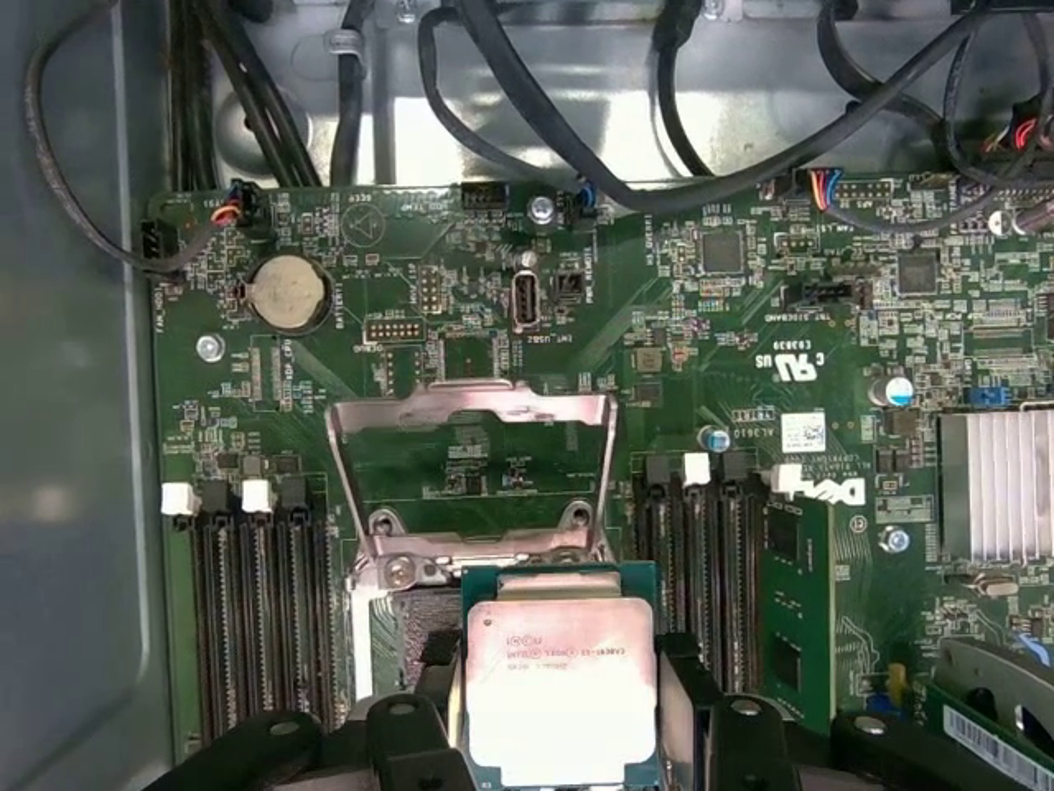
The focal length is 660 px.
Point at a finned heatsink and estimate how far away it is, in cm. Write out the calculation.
Pixel: (997, 485)
Edges: (997, 412), (997, 561)
Size in pixels = 561 - 412 = 149 px
Actual size ≈ 4.2 cm
Depth = focal length · actual size / size in pixels = 660 · 4.2 / 149 = 18.6 cm
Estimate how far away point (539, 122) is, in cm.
13.8
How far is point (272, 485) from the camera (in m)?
0.171
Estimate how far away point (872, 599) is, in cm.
19.1
